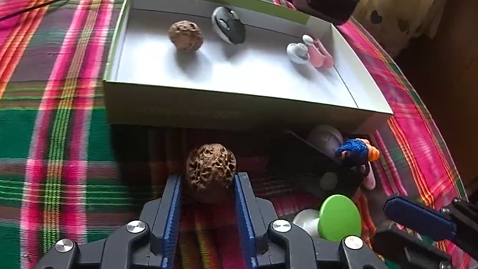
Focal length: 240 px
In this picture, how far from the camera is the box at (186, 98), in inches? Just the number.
5.0
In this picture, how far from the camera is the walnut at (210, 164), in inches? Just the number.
4.4
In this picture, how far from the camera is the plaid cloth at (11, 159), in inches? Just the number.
4.2
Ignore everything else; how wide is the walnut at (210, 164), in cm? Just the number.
2.4
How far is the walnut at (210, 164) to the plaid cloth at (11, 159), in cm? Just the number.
11.8
